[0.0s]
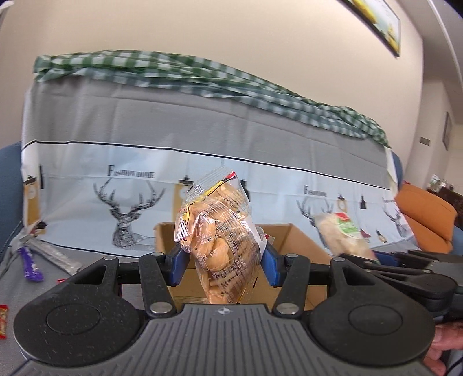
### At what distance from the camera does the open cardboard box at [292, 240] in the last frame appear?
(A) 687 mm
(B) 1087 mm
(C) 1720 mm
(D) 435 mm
D

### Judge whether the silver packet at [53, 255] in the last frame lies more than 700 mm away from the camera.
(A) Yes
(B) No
B

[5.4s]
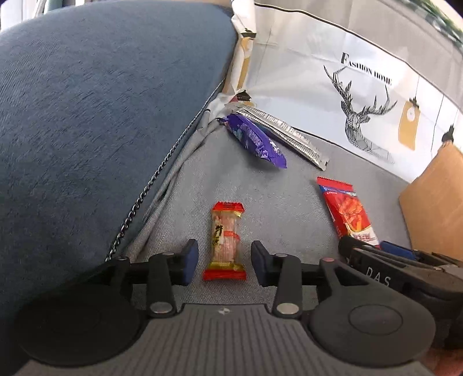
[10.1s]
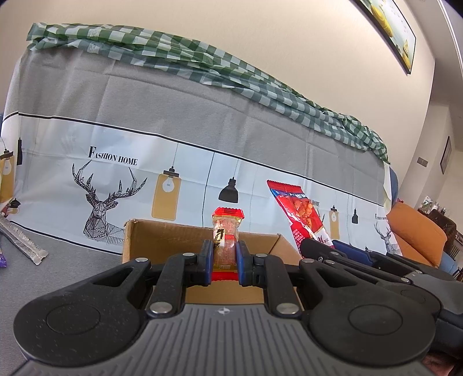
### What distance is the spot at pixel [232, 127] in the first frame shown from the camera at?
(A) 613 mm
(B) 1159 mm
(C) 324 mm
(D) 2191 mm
A

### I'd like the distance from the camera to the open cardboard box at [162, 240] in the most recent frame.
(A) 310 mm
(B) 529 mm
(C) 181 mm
A

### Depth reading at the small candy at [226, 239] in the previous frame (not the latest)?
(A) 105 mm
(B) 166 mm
B

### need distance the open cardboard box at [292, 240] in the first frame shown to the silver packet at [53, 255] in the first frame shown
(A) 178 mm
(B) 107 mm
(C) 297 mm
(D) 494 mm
D

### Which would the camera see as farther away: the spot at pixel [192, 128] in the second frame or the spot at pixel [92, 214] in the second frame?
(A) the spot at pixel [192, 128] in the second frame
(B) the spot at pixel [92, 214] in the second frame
A

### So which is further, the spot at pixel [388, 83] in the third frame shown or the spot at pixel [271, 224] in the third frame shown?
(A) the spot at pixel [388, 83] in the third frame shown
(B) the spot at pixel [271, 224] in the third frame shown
A

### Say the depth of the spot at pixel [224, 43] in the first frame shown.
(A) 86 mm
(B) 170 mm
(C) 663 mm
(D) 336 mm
C

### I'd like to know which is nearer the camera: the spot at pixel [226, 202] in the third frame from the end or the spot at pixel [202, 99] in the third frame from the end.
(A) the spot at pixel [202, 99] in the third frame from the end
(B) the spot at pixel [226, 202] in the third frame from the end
B

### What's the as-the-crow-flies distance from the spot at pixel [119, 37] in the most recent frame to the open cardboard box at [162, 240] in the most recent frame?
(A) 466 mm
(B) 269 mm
A

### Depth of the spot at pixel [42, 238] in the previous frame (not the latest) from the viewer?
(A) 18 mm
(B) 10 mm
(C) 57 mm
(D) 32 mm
C

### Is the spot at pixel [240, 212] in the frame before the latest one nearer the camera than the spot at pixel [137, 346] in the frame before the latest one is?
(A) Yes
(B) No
B

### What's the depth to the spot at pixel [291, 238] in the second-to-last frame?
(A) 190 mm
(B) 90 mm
A

